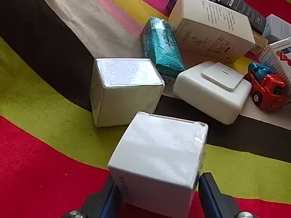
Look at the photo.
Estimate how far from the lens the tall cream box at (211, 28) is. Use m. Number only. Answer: 0.193
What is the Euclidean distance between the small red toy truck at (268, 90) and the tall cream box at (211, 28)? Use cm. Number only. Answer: 8.7
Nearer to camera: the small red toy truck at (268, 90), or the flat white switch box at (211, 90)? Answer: flat white switch box
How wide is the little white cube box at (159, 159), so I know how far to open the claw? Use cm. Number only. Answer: 4.1
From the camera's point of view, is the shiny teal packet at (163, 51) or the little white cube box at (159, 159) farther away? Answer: shiny teal packet
